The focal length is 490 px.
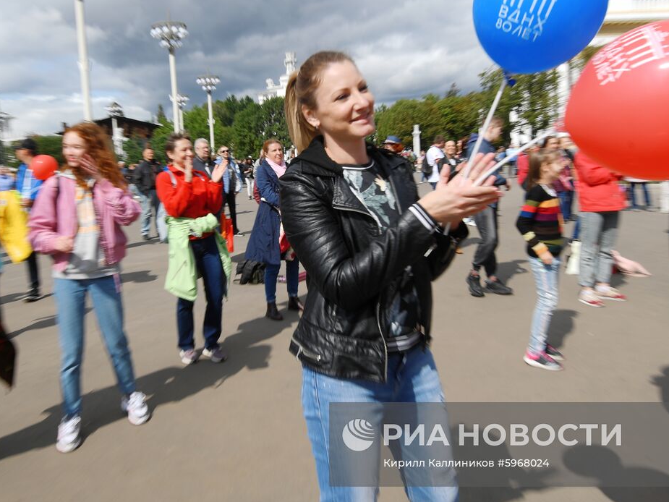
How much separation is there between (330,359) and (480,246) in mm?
4772

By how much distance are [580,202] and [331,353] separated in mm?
5230

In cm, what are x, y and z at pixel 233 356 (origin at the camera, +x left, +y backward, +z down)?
(92, -455, 95)

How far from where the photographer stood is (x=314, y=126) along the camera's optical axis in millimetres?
1720

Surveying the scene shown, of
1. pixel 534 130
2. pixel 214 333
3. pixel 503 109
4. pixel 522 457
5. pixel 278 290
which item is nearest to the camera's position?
pixel 522 457

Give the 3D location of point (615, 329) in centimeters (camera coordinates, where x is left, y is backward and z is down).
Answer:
(-267, -476, 74)

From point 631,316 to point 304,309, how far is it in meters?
4.66

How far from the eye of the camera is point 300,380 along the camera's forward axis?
406 centimetres

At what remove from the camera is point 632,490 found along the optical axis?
2601 millimetres

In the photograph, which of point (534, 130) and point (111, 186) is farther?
point (534, 130)

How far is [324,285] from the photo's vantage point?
56.3 inches

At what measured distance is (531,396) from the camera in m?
3.54

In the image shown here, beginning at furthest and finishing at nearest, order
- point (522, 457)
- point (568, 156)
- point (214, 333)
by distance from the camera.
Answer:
point (568, 156), point (214, 333), point (522, 457)

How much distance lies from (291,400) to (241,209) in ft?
48.5

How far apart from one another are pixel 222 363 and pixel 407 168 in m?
3.12

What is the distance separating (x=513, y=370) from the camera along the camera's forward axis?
3.95m

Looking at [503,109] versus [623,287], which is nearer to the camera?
[623,287]

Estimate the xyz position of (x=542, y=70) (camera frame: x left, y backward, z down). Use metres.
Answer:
(-0.95, -2.20, -0.83)

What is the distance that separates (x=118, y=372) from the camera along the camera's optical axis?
3.41 metres

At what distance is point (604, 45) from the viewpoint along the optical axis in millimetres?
1881

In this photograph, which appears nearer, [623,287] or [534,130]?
[623,287]

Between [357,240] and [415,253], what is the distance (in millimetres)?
226

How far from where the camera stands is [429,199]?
54.6 inches
